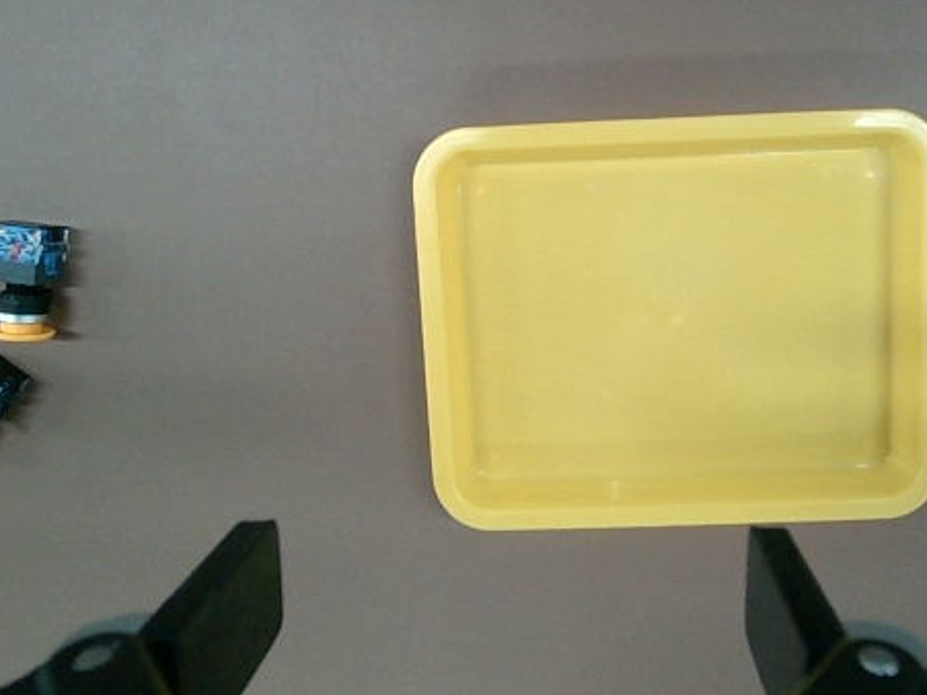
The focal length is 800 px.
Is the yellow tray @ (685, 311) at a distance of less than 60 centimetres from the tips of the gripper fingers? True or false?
True
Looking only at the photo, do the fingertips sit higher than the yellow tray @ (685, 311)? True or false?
False
